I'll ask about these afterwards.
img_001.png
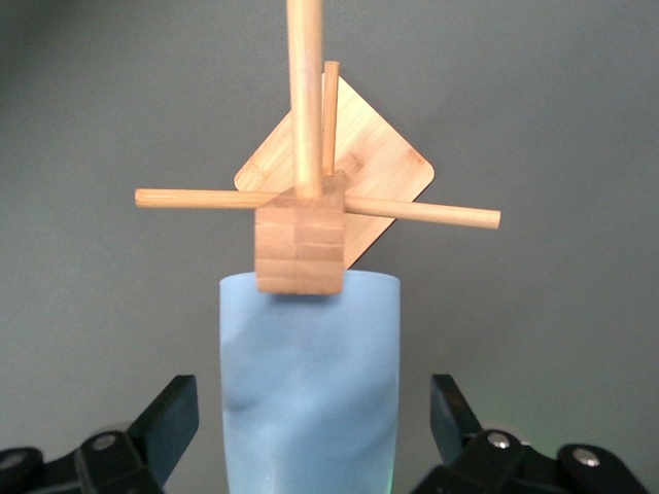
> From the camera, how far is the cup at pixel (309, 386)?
Roughly 13.2cm from the viewpoint.
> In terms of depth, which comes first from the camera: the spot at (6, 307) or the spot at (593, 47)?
The spot at (593, 47) is nearer the lens.
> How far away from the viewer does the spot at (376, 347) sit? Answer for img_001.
That's 13.9cm.
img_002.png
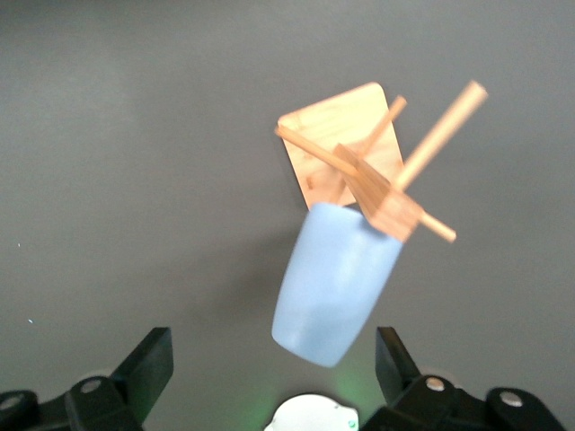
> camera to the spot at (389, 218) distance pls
It's 21.1cm away.
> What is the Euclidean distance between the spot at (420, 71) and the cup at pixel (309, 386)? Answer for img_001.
37.8cm
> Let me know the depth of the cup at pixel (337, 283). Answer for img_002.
About 23.9cm.
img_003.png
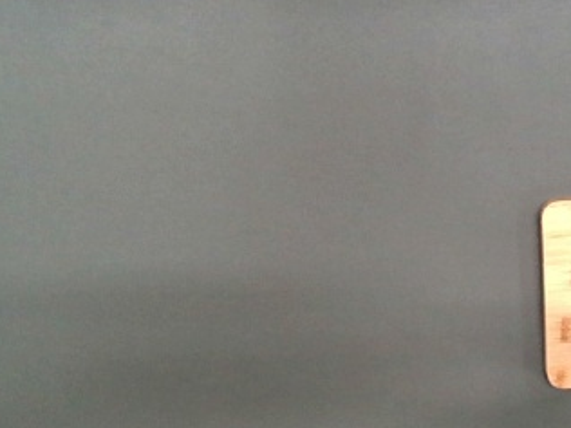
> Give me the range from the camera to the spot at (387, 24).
Somewhere near 53.9cm.
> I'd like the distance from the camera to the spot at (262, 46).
Roughly 56.0cm.
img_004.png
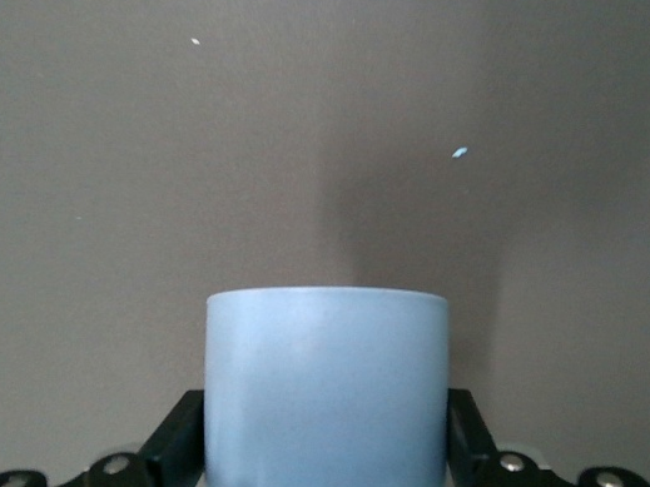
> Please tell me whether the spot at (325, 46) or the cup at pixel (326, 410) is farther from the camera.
The farther one is the spot at (325, 46).
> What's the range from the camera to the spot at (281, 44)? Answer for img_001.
It's 41.1cm away.
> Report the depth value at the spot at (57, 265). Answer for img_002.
About 60.4cm.
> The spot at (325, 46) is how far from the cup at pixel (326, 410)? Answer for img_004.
They're about 20.1cm apart.
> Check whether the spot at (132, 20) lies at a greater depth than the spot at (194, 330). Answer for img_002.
no
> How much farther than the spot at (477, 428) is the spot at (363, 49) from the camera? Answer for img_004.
My estimate is 12.7cm.
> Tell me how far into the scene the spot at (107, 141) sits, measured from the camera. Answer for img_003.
Somewhere near 59.6cm.
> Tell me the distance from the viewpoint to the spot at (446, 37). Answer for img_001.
It's 40.7cm away.
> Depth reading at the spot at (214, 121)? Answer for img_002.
Maybe 52.8cm.
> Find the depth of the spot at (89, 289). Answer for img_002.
The spot at (89, 289) sits about 61.6cm away.
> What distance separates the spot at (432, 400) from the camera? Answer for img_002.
About 9.7cm.
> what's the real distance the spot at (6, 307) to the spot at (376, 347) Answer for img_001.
Just about 53.7cm.
